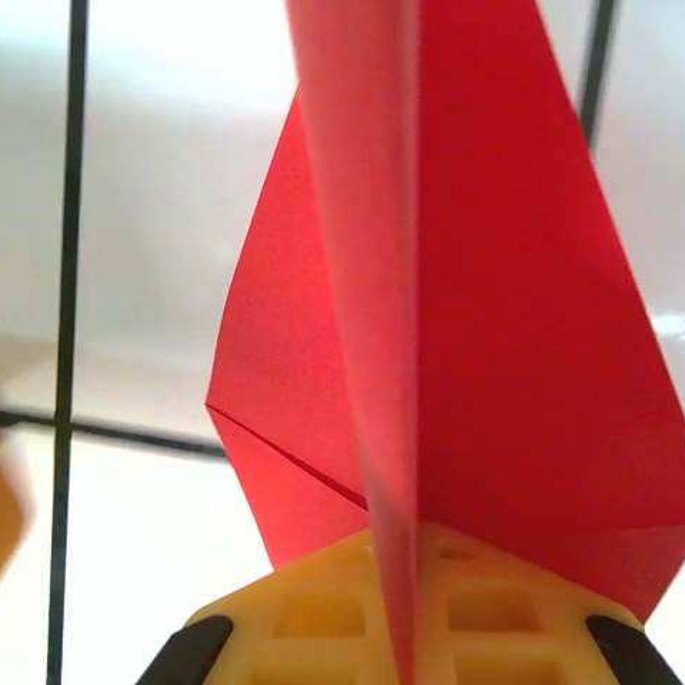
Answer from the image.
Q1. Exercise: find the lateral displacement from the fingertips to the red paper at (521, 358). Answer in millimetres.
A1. Around 20 mm right.

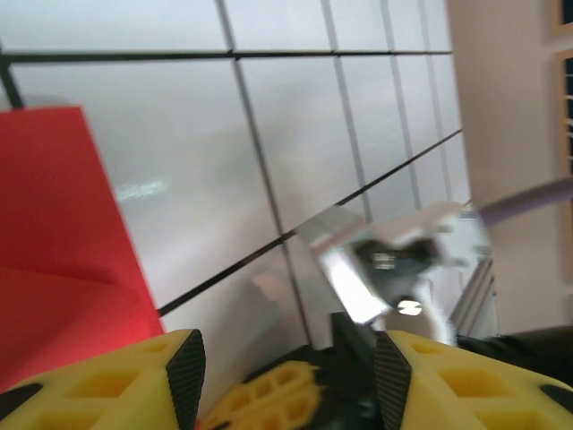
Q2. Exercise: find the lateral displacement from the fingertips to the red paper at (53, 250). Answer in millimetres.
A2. Around 78 mm left.

